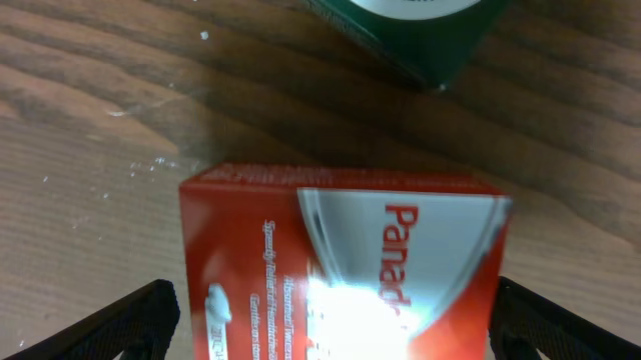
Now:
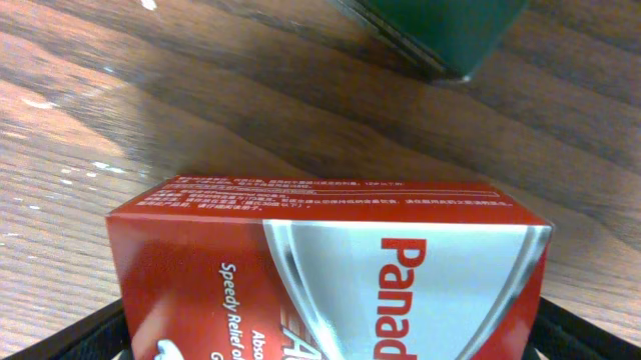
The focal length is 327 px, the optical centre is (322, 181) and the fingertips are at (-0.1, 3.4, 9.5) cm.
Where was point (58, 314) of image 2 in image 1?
[117, 288]
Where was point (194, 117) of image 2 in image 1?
[236, 122]
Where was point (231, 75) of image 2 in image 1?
[266, 89]
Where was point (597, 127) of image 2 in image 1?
[555, 125]
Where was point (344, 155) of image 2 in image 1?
[355, 150]
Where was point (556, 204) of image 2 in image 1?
[528, 188]
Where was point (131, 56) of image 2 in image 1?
[189, 75]
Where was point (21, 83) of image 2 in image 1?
[104, 97]
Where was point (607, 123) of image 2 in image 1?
[563, 122]
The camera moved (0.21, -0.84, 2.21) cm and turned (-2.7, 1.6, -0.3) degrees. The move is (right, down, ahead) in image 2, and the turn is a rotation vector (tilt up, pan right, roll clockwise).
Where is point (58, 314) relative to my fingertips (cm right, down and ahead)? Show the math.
In image 1: (117, 288)
Lens distortion: small
Corrected for the turn = (117, 288) rotated by (2.7, -1.6, 0.3) degrees = (107, 272)
Disparity in x = 107 - 58 = 49 px
Pixels from centre = 107 - 322 = -215 px
Depth = (focal length · move right - pixels from centre · move ahead) / disparity = (327 · 0.21 - (-215) · 2.21) / 49 = (68.67 - (-475.15)) / 49 = 543.82 / 49 = 11.1 cm
Right of the camera ≈ -9.1 cm
Down from the camera ≈ 4.6 cm
Offset = (right, down, depth) - fingertips = (-9.1, 4.6, 11.1) - (-0.1, 3.4, 9.5) = (-9.0, 1.2, 1.6) cm
Is that point where the fingertips would close? no
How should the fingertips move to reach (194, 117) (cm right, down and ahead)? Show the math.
In image 1: (236, 122)
Lens distortion: small
Corrected for the turn = (236, 122) rotated by (2.7, -1.6, 0.3) degrees = (226, 105)
Disparity in x = 226 - 194 = 32 px
Pixels from centre = 226 - 322 = -96 px
Depth = (focal length · move right - pixels from centre · move ahead) / disparity = (327 · 0.21 - (-96) · 2.21) / 32 = (68.67 - (-212.16)) / 32 = 280.83 / 32 = 8.8 cm
Right of the camera = (x - centre x) · depth / focal length = (194 - 322) · 8.8 / 327 = -3.4 cm
Down from the camera = (y - centre y) · depth / focal length = (117 - 181) · 8.8 / 327 = -1.7 cm
Offset = (right, down, depth) - fingertips = (-3.4, -1.7, 8.8) - (-0.1, 3.4, 9.5) = (-3.3, -5.1, -0.7) cm
Is that point where the fingertips would close? no
